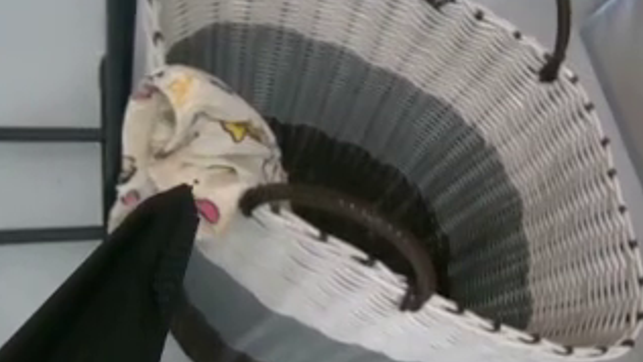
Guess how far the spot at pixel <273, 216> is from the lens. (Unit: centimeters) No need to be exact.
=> 43 centimeters
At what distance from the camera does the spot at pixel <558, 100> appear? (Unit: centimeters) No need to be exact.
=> 62 centimeters
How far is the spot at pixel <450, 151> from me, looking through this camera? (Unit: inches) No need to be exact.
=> 30 inches
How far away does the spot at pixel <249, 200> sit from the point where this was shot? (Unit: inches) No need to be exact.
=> 17 inches
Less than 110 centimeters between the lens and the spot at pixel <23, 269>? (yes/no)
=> yes
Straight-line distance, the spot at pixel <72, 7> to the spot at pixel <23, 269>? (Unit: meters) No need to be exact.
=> 0.39 meters
